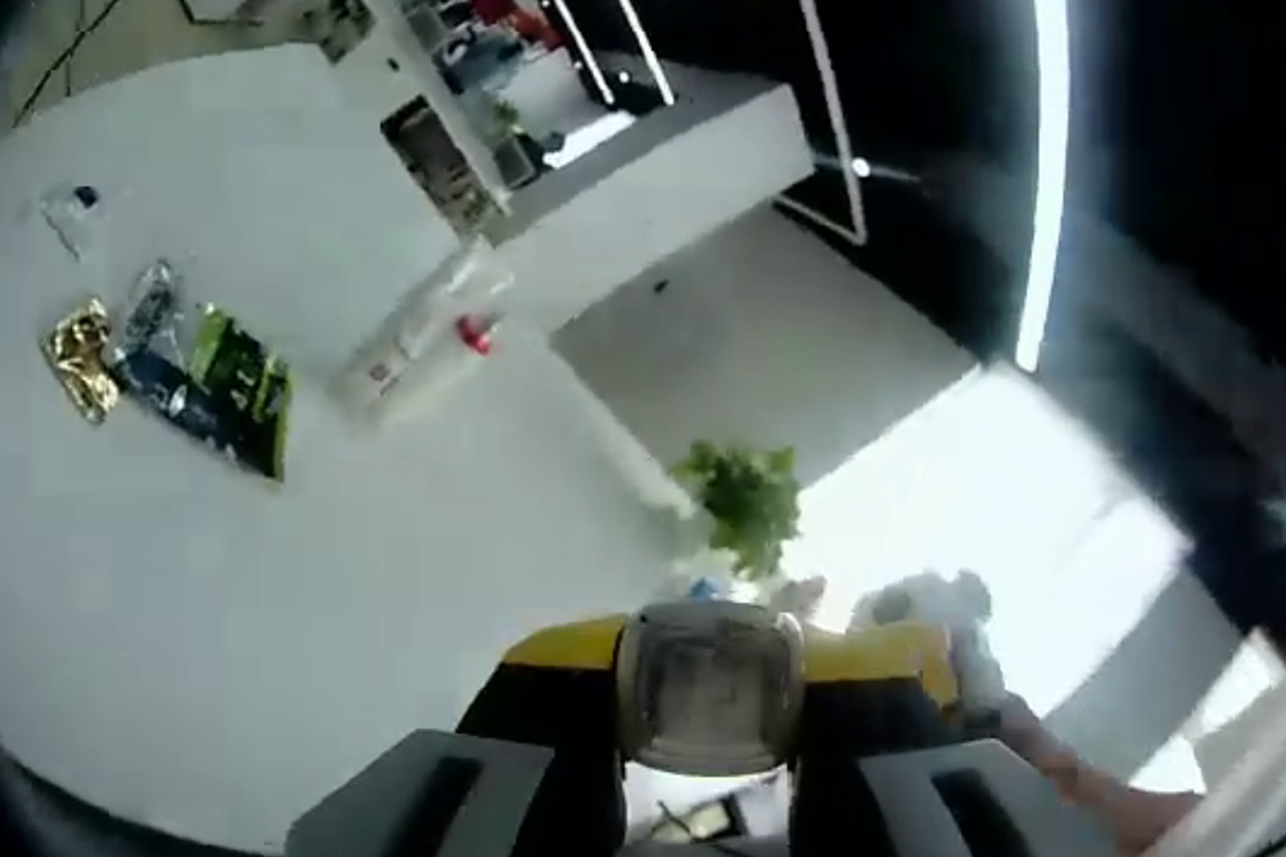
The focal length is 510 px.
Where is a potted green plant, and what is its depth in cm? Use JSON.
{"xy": [747, 487], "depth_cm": 124.8}
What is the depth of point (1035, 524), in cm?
218.1
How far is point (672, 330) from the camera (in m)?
3.543
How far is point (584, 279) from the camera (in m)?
2.892
